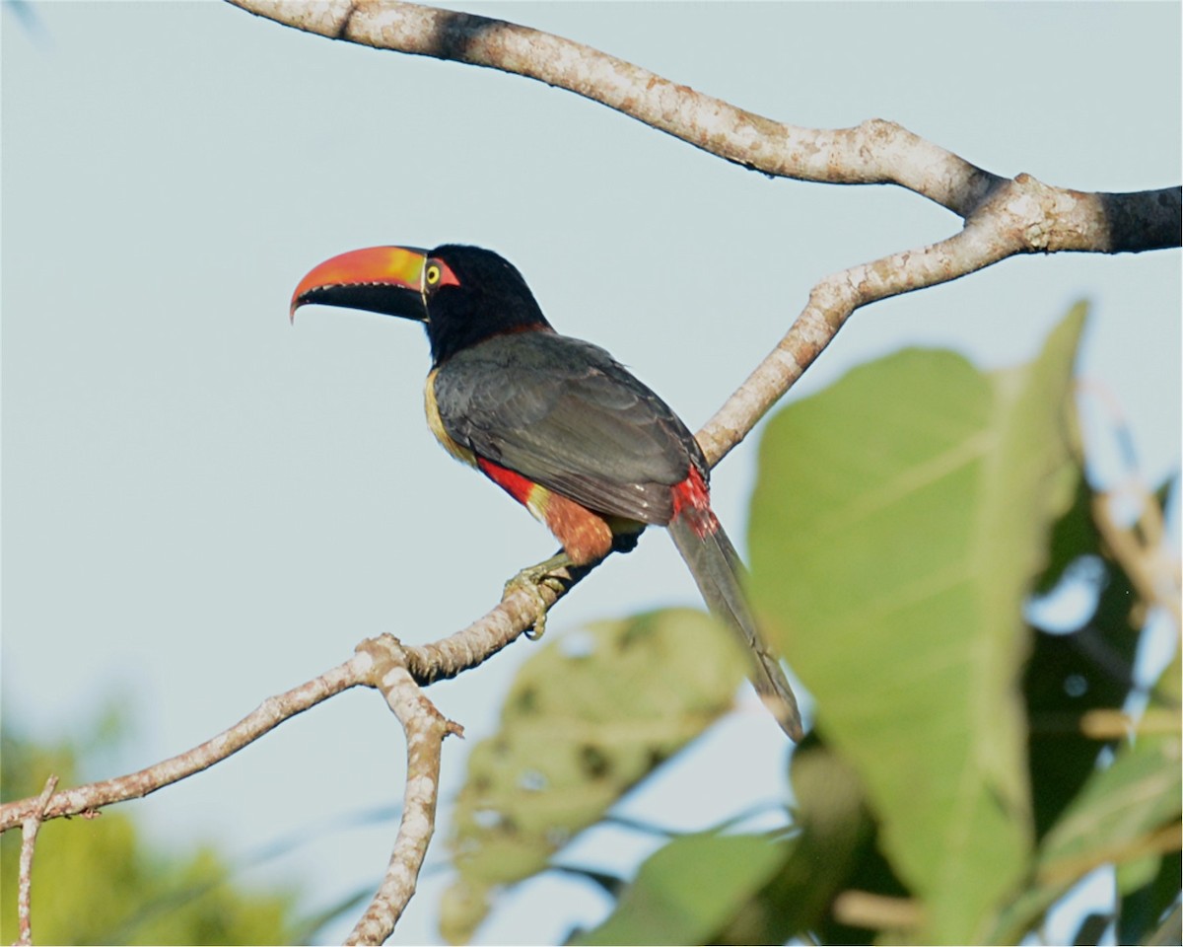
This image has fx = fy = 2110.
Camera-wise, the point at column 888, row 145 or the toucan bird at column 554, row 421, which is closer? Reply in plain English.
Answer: Between the point at column 888, row 145 and the toucan bird at column 554, row 421, the one that comes first in depth is the point at column 888, row 145.
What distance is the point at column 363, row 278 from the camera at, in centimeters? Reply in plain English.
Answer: The point at column 363, row 278 lies at roughly 145.7 centimeters from the camera.
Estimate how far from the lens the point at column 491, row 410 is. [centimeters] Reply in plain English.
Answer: From the viewpoint of this photo, the point at column 491, row 410 is 127.8 centimeters away.
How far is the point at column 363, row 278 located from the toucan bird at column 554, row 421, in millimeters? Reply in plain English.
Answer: The Euclidean distance from the point at column 363, row 278 to the toucan bird at column 554, row 421 measures 277 millimeters.
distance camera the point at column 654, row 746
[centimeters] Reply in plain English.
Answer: In camera coordinates, the point at column 654, row 746 has a depth of 58.9 centimeters.
